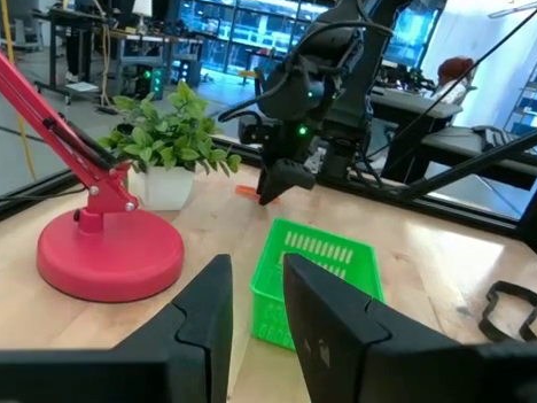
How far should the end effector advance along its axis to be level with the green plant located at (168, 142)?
33.9 cm.
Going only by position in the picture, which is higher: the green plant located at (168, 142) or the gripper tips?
The green plant located at (168, 142).
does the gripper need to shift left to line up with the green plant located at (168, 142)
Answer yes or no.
Yes.
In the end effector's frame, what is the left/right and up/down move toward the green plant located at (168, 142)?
Left by 7.4 cm / down by 3.1 cm.
